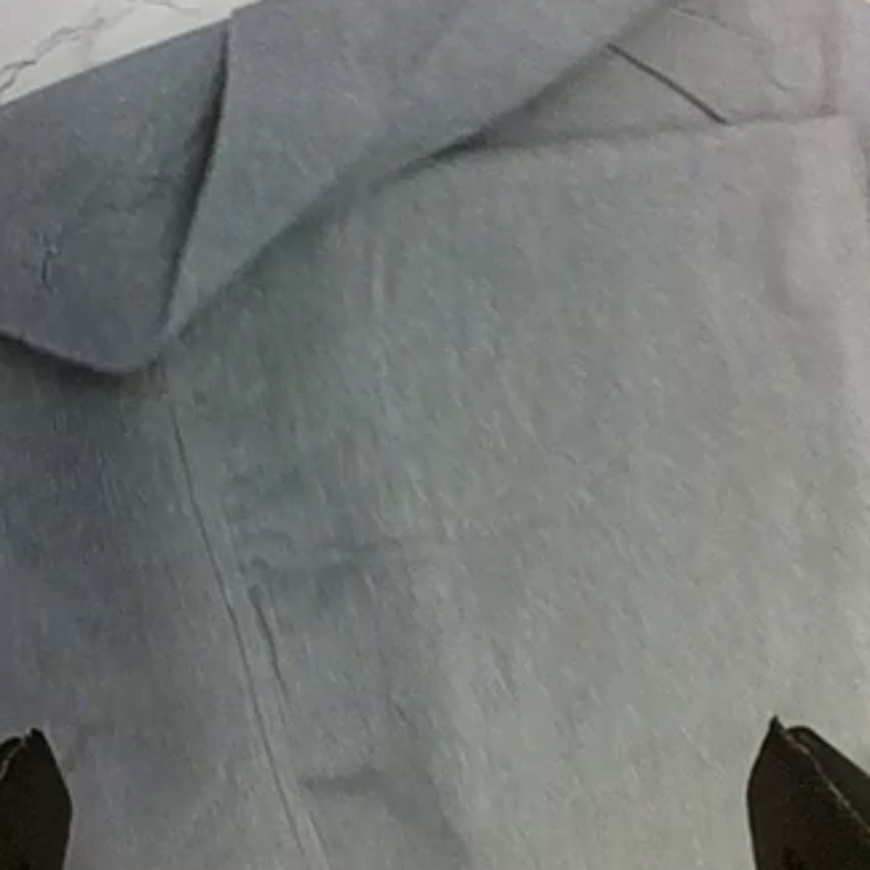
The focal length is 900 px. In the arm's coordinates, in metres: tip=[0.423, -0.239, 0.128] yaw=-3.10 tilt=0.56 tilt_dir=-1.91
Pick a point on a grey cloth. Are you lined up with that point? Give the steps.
Grey cloth: pixel (534, 360)
Where the gripper would land: (294, 587)
Error right in the image ≈ 0.063 m
Error up in the image ≈ 0.055 m
Image right, in the arm's axes = (cos(yaw), sin(yaw)) = (cos(-3.10), sin(-3.10)) = (-0.999, -0.042)
Image up, in the arm's axes = (-sin(yaw), cos(yaw)) = (0.042, -0.999)
Move = error right × image right + error up × image up = 0.063 × (-0.999, -0.042) + 0.055 × (0.042, -0.999) = (-0.061, -0.058) m
New position = tip + move = (0.423, -0.239) + (-0.061, -0.058) = (0.362, -0.297) m
Distance to move = √((-0.061)² + (-0.058)²) = 0.084 m
Lined up (within 0.02 m)? 0.084 ≥ 0.02, so no
